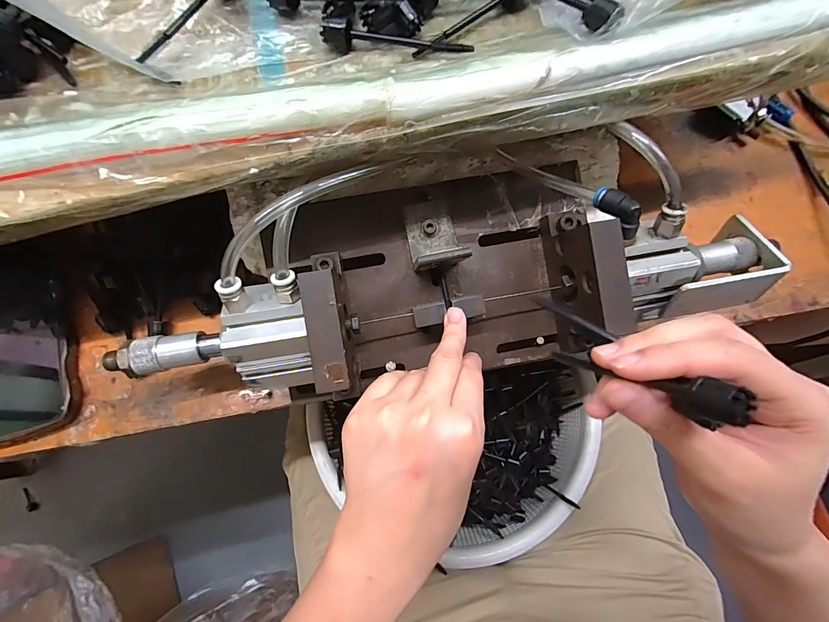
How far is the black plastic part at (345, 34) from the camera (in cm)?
22.7
